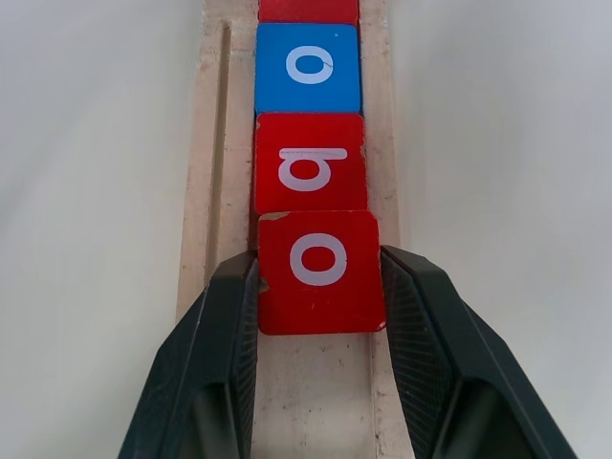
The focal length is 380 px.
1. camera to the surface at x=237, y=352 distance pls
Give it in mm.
It's about 63 millimetres away.
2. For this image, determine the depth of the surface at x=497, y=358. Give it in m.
0.061 metres.
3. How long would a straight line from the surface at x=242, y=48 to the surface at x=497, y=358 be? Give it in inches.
Around 4.4 inches.
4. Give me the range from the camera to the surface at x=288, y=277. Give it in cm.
Its depth is about 9.2 centimetres.
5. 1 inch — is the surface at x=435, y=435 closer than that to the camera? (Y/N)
N.
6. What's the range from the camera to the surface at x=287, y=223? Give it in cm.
Around 9.4 centimetres.
